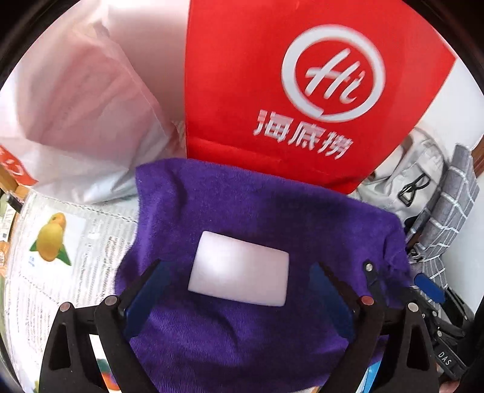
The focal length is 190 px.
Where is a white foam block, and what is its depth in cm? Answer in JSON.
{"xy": [237, 268], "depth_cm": 14.1}
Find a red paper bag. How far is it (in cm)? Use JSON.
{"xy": [272, 90], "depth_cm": 11.8}
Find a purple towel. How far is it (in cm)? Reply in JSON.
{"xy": [242, 211], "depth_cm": 18.8}
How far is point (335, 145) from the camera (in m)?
0.16
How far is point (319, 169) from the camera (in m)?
0.19
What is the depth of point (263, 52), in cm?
9.1
